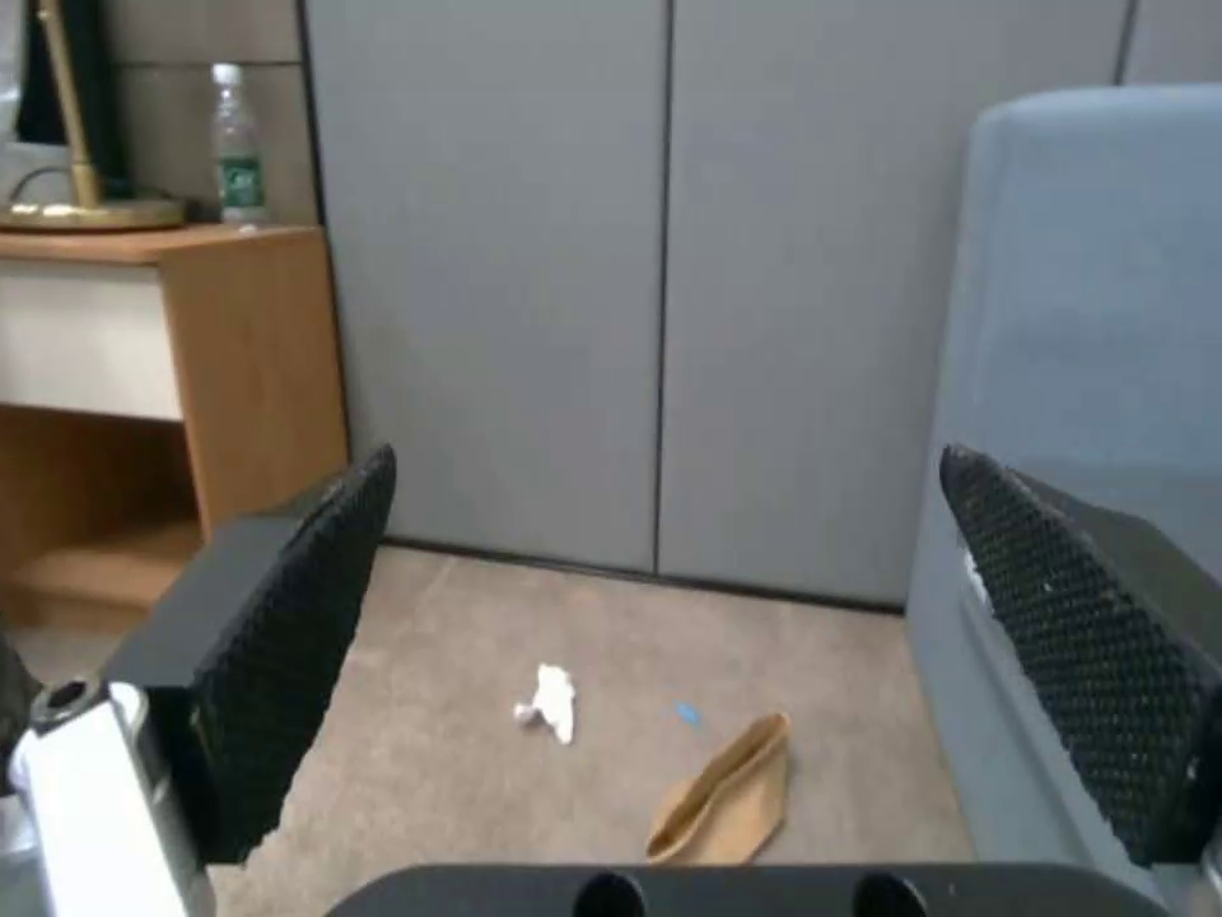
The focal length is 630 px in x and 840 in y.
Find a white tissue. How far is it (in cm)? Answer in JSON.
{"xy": [551, 701], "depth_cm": 84.7}
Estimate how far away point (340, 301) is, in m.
1.068
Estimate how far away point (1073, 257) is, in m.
0.650
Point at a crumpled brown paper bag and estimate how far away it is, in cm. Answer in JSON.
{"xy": [727, 808], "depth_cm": 70.0}
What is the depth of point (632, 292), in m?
0.962
